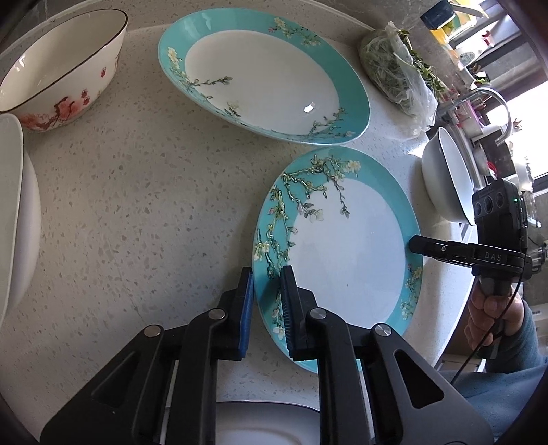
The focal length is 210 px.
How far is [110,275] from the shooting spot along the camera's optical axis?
110 mm

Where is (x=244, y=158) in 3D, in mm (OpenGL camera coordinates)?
(-20, 54, -164)

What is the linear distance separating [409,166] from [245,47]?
11.20 inches

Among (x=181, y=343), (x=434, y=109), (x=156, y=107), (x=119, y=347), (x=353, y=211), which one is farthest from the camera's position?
(x=434, y=109)

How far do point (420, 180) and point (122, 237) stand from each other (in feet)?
1.277

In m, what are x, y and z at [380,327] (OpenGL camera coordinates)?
(0.041, -0.038, -0.064)

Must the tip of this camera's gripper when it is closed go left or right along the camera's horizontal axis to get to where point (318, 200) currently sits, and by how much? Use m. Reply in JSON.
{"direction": "right", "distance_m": 0.040}

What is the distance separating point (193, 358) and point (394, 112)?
428 mm

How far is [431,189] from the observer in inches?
10.38

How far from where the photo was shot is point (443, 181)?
0.767ft

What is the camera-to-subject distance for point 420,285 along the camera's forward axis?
19.3cm

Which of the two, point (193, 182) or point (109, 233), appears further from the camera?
point (193, 182)

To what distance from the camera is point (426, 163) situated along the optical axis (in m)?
0.264

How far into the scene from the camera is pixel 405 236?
0.210 m

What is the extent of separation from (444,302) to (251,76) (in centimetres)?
43.8

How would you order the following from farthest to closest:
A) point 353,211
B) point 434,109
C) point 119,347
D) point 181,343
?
point 434,109, point 353,211, point 119,347, point 181,343

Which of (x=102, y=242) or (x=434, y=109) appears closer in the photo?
(x=102, y=242)

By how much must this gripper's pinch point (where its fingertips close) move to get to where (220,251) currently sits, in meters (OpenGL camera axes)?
(-0.033, 0.017, -0.013)

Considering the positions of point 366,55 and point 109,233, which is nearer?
point 109,233

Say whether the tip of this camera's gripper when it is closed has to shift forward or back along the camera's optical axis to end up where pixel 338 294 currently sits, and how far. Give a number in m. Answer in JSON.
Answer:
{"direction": "forward", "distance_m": 0.028}

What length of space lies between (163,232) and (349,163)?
168mm

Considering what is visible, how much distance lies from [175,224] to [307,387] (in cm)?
17.1

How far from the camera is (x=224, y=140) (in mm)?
161

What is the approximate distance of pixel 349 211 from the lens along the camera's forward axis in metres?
0.181

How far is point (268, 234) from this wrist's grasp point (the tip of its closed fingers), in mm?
30

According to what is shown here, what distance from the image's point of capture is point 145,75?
0.139 metres

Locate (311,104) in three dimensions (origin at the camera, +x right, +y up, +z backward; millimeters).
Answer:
(42, 120, -183)
